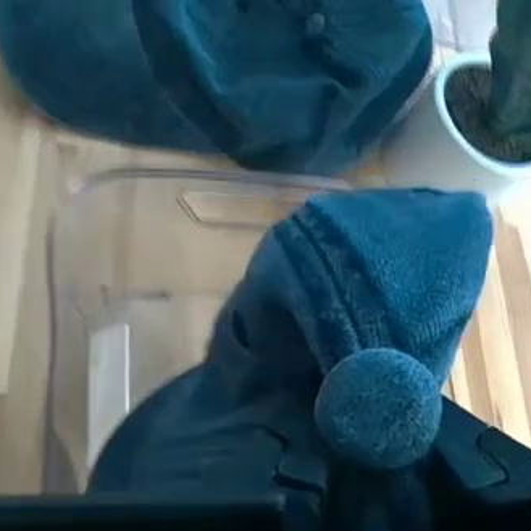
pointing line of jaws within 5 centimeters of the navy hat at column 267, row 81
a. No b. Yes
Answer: a
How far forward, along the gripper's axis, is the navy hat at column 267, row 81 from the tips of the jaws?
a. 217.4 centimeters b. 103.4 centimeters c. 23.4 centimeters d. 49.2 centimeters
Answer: c
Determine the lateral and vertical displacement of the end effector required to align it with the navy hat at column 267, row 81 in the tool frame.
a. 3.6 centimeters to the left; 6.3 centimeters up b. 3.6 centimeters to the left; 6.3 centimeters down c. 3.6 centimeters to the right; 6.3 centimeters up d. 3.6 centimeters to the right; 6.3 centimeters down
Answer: a
